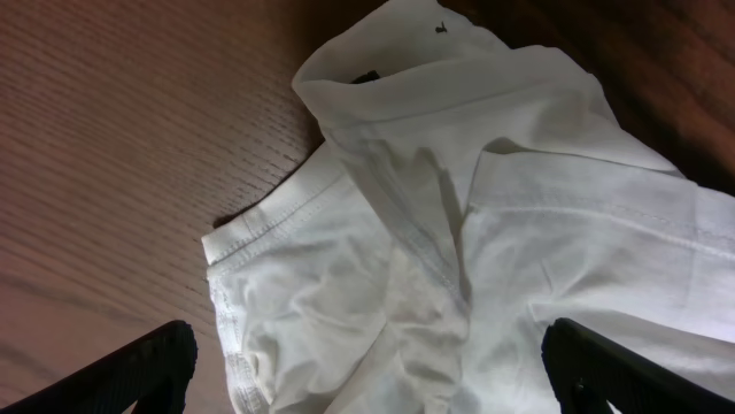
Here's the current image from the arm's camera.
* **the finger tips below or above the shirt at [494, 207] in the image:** below
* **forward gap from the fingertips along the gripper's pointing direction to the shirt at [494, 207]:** 2.1 inches
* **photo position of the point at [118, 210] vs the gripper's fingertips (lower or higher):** higher
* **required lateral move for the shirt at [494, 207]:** right
